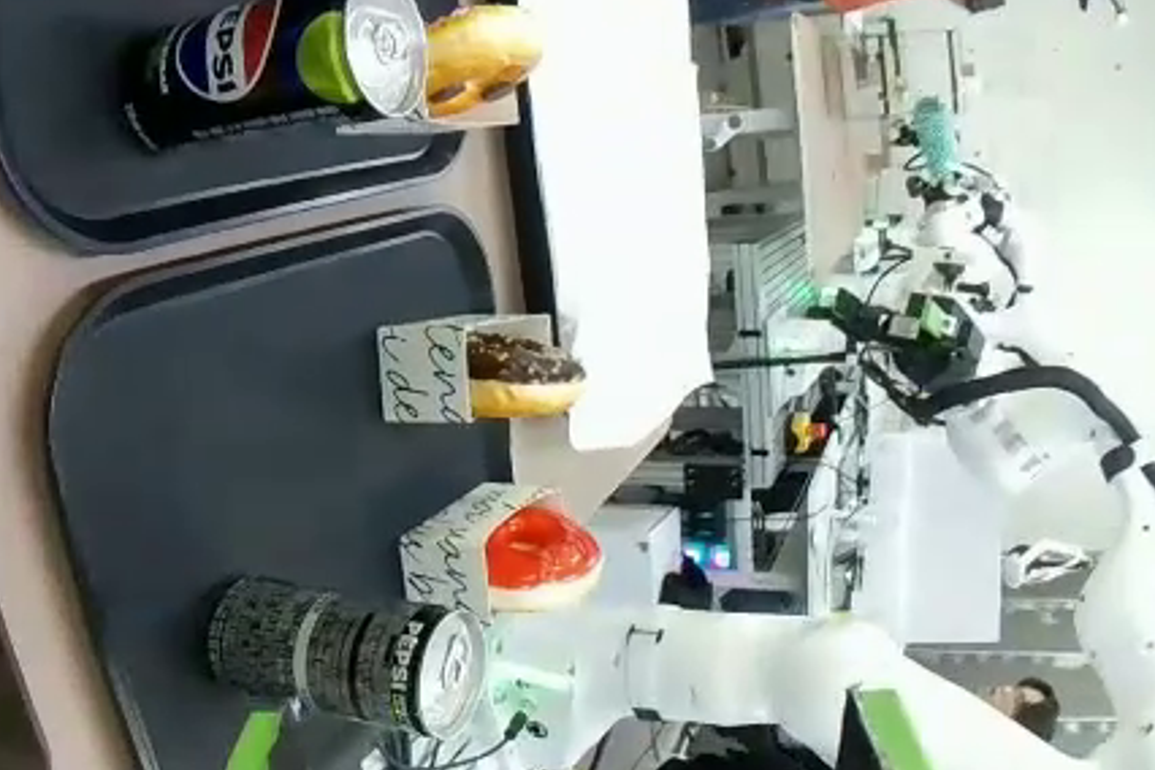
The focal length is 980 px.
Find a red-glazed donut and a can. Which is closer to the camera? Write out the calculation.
Red-glazed donut: at (540, 557), depth: about 57.1 cm
Can: at (323, 50), depth: about 30.2 cm
Comparison: 30.2 < 57.1
Answer: can
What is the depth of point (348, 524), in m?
0.497
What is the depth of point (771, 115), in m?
2.622
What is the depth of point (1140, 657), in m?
0.788
